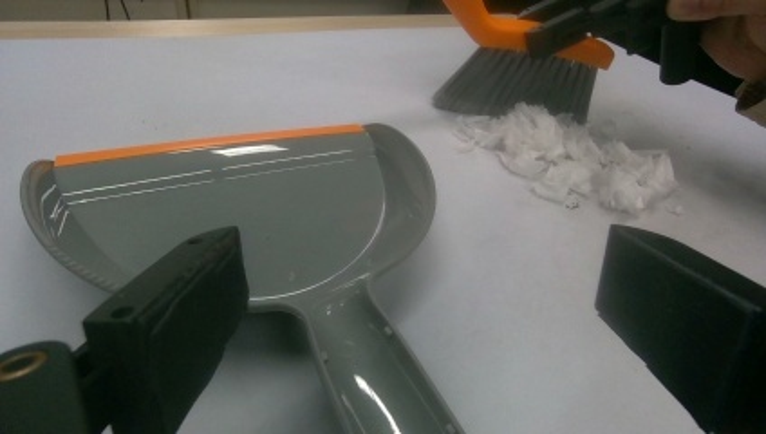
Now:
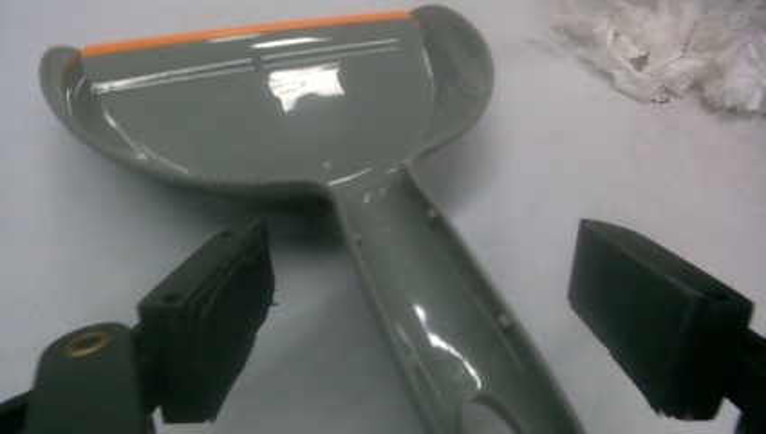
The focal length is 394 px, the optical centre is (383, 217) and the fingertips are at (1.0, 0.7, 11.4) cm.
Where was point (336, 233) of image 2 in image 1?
[302, 341]
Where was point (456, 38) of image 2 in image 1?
[403, 152]
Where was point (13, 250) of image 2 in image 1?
out of view
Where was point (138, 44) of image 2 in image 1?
[108, 154]
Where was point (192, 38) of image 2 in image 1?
[160, 149]
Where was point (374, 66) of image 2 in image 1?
[331, 176]
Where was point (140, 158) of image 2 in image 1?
[105, 271]
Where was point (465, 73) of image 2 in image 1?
[413, 185]
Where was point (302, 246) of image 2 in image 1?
[269, 354]
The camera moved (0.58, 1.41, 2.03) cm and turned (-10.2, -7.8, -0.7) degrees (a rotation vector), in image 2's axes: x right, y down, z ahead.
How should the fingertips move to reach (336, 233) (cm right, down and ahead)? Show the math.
In image 1: (302, 341)
Lens distortion: small
Without the rotation = (302, 341) rotated by (10.2, 7.8, 0.7) degrees = (358, 265)
Shift in y = 265 - 233 = 32 px
Pixels from centre = 265 - 217 = 48 px
Depth = (focal length * move down - pixels from centre * move ahead) / shift = (394 * 1.41 - 48 * 2.03) / 32 = (555.54 - 97.44) / 32 = 458.1 / 32 = 14.3 cm
Right of the camera = (x - centre x) * depth / focal length = (336 - 383) * 14.3 / 394 = -1.7 cm
Down from the camera = (y - centre y) * depth / focal length = (233 - 217) * 14.3 / 394 = 0.6 cm
Offset = (right, down, depth) - fingertips = (-1.7, 0.6, 14.3) - (1.0, 0.7, 11.4) = (-2.7, -0.1, 2.9) cm
Between the fingers? no
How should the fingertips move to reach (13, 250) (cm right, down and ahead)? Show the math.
In image 1: out of view, so can't triangulate
Depth ~ 13.0 cm
Right of the camera = (x - centre x) * depth / focal length = (13 - 383) * 13.0 / 394 = -12.2 cm
Down from the camera = (y - centre y) * depth / focal length = (250 - 217) * 13.0 / 394 = 1.1 cm
Offset = (right, down, depth) - fingertips = (-12.2, 1.1, 13.0) - (1.0, 0.7, 11.4) = (-13.2, 0.4, 1.6) cm
Between the fingers? no
